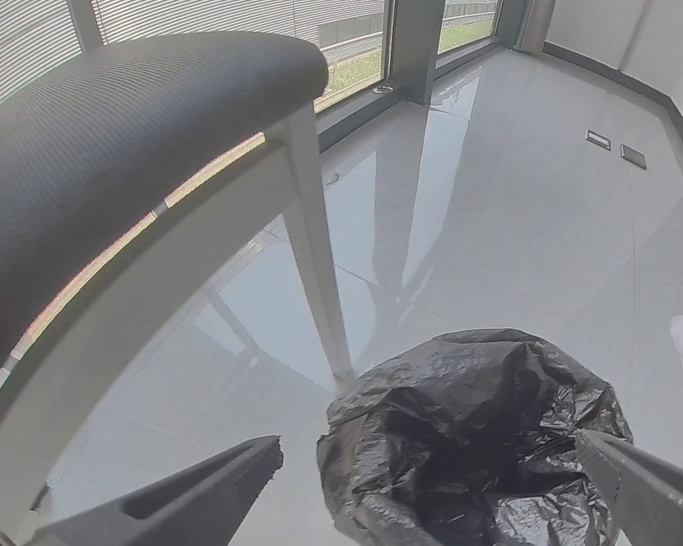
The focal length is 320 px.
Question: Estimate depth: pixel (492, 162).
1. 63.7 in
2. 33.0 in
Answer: 2.

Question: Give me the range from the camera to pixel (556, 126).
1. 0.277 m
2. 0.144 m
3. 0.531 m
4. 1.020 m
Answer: 4.

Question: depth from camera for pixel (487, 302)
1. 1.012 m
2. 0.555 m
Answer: 2.

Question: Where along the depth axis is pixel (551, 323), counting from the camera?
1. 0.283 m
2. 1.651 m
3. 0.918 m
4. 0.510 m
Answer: 4.

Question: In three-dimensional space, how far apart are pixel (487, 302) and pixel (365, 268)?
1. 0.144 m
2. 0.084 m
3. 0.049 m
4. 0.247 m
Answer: 4.

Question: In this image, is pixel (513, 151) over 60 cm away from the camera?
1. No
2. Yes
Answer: 2.

